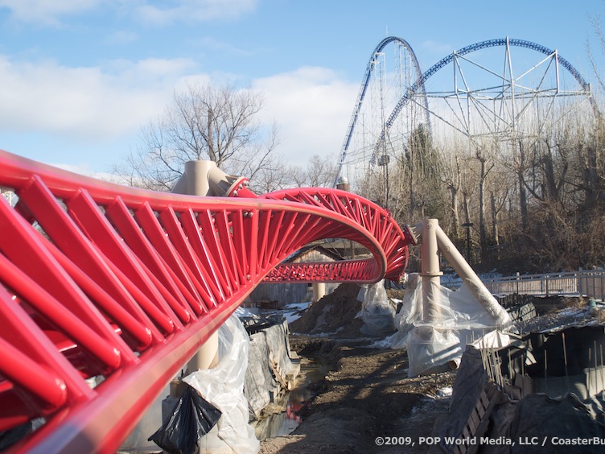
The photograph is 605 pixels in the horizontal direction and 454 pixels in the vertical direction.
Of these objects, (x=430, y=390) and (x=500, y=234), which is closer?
(x=430, y=390)

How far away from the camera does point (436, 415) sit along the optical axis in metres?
11.4

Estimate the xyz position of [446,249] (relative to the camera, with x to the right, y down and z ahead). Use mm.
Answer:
(4411, 680, 17517)

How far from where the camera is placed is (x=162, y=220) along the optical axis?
5641mm

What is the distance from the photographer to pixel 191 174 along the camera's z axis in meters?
10.2

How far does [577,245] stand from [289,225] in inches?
905

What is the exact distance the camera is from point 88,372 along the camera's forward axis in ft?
11.4

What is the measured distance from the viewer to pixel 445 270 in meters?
37.4

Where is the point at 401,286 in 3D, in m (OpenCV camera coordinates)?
(6.10, 3.63, 35.04)

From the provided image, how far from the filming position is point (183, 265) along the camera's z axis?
5.51 m

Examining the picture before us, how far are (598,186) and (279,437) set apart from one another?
26.7 metres

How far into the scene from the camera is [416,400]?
12.9 metres

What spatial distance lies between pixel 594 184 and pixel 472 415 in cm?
2707

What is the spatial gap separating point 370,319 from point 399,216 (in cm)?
1506

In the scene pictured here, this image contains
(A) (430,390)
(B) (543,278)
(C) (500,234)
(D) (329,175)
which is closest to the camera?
(A) (430,390)

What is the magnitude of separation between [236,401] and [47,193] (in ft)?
24.4

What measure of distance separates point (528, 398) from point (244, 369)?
531cm

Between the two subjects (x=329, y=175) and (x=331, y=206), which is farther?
(x=329, y=175)

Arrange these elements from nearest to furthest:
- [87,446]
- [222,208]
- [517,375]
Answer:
[87,446], [222,208], [517,375]

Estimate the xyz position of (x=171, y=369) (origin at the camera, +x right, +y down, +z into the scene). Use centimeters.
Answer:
(-84, 92, 370)

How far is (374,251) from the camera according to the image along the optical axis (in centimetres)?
1802

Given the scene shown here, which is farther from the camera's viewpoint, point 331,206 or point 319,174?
point 319,174

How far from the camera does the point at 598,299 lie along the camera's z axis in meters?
18.3
